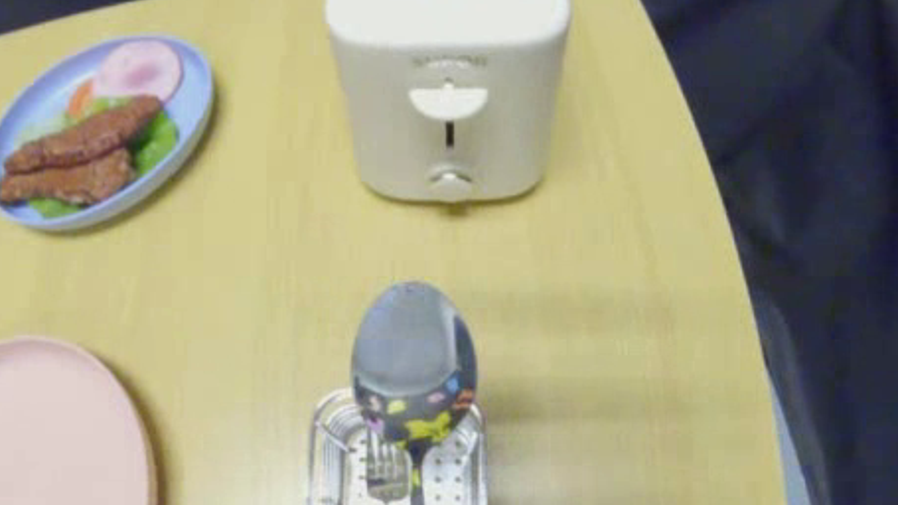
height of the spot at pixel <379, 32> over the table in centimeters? 16.5 centimeters
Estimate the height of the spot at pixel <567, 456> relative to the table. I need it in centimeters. 0.0 centimeters
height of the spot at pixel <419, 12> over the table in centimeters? 17.0 centimeters
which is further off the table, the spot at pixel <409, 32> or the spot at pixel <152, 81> the spot at pixel <409, 32>
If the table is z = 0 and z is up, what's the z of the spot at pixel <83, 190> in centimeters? 3.7 centimeters
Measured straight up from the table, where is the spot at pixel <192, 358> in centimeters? 0.0 centimeters
